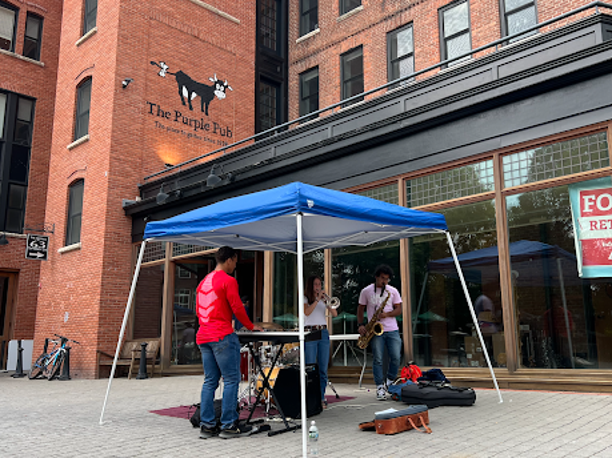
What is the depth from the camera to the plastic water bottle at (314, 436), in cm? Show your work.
Edges: (313, 420), (313, 456)
True size across the view ≈ 34.9 cm
Size in the image = 456 − 420 = 36 px
Focal length ≈ 570 px
Depth = focal length × true size ÷ size in the image = 570 × 34.9 ÷ 36 = 552.6 cm
